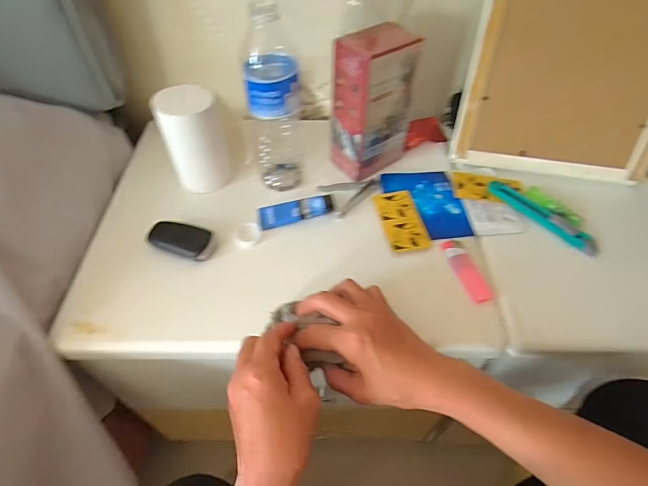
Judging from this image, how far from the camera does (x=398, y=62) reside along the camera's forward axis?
0.449 metres

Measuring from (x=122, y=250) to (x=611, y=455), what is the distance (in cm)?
50.8

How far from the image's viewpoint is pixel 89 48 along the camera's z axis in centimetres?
50.4

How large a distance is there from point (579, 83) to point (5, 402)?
814 mm

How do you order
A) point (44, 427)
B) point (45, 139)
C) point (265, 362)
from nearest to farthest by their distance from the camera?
1. point (265, 362)
2. point (44, 427)
3. point (45, 139)

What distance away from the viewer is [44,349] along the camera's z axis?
0.406 m

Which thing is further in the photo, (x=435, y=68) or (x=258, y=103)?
(x=435, y=68)

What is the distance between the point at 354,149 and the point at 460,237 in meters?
0.175

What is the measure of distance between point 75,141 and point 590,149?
28.57 inches

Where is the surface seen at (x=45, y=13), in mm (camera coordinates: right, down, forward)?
(-325, -268, 468)

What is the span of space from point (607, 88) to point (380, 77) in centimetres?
36.1

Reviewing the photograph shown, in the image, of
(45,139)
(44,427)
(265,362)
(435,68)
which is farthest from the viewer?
(435,68)

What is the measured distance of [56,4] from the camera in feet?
1.509

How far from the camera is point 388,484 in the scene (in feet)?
3.845

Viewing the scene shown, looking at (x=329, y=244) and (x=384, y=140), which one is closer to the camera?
(x=329, y=244)

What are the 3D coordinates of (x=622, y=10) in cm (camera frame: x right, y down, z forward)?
(39.9, -31.1, 53.6)

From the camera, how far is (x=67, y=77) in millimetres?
522

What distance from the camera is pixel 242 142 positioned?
0.560 meters

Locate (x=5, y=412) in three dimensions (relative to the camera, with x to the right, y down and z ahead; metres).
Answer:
(-0.292, 0.156, 0.368)

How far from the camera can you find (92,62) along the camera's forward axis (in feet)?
1.696

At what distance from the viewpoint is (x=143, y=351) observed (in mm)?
407

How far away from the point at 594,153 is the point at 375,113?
1.153 ft

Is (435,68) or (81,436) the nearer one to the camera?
(81,436)
